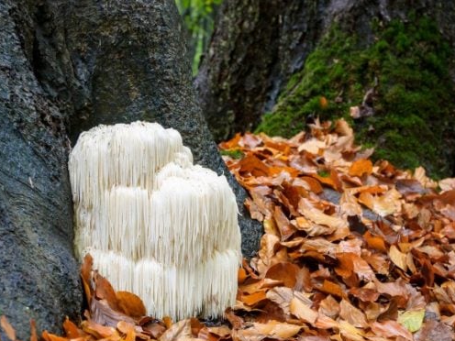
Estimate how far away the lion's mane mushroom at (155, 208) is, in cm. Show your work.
Edge pixels: (157, 122), (157, 318)
True size: about 26.3 cm
Size in the image = 318 - 122 = 196 px
Focal length: about 1120 px
Depth = focal length * true size / size in the image = 1120 * 26.3 / 196 = 150.3 cm
